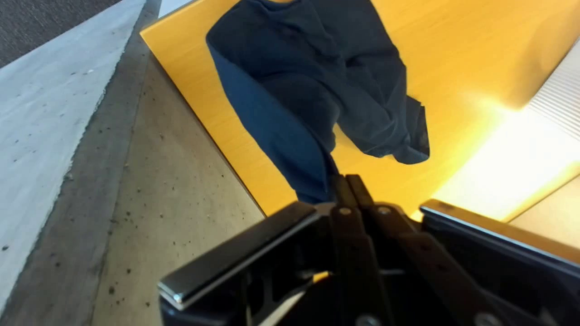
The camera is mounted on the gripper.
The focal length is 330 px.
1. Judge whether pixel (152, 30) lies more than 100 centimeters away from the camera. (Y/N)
N.
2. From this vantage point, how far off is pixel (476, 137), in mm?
662 millimeters.
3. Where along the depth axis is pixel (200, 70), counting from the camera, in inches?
17.9 inches.
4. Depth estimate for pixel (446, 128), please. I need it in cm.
62.5 centimeters.
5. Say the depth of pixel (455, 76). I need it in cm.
56.4 centimeters.
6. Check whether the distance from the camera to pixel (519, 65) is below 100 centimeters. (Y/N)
Y.
